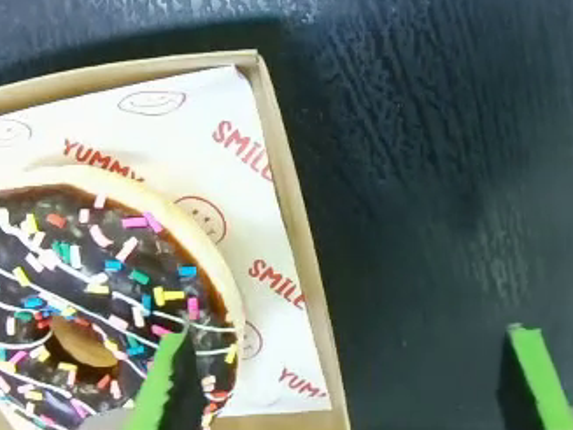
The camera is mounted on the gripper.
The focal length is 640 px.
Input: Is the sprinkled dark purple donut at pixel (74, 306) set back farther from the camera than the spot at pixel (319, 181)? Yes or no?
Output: No.
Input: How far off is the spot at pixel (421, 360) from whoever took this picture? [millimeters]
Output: ~204 mm.
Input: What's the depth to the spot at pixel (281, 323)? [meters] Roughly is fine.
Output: ~0.17 m.
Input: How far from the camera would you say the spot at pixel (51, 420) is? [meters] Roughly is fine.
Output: ~0.17 m.
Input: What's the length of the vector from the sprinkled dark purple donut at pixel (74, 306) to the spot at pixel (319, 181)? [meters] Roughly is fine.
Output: ~0.07 m.
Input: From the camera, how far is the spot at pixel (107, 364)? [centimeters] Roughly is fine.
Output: ~16 cm.
